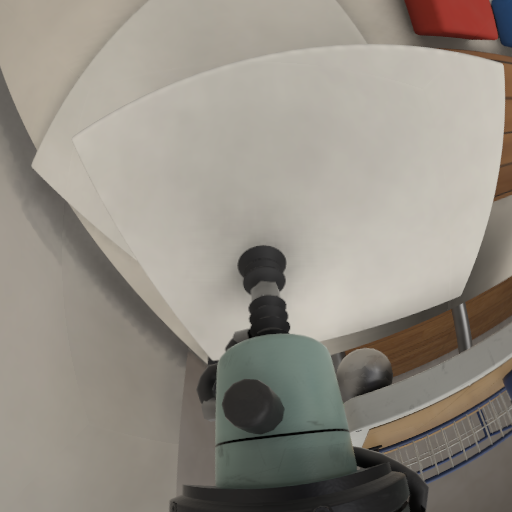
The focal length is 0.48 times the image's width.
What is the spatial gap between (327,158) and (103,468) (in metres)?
0.38

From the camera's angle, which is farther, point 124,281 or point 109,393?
point 124,281

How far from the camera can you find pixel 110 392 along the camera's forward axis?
25.8cm

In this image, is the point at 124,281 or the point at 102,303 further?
the point at 124,281

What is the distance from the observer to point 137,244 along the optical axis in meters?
0.11

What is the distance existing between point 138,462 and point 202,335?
28.1 centimetres

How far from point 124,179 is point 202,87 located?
50 mm

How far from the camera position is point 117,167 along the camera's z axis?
89 mm

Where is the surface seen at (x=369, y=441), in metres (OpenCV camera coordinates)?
(0.118, 0.193, 0.187)

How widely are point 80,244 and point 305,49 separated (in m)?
0.36

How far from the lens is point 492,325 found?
7.355 feet

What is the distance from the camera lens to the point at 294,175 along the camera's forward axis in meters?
0.10

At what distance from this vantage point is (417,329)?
6.192 feet

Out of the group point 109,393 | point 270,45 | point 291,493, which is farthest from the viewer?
point 109,393

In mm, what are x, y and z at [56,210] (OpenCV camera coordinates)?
(-275, -63, 259)

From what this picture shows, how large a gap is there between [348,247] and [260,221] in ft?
0.16

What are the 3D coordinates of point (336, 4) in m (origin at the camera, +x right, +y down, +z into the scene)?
(0.068, -0.213, 0.123)

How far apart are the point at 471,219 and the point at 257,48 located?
20.2cm

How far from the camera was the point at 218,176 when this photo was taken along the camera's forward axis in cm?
9.6

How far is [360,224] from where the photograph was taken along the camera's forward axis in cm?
11.3

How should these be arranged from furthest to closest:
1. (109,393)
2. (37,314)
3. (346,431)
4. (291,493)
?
(109,393)
(37,314)
(346,431)
(291,493)

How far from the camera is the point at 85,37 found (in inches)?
5.20

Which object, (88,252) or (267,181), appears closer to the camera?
(267,181)
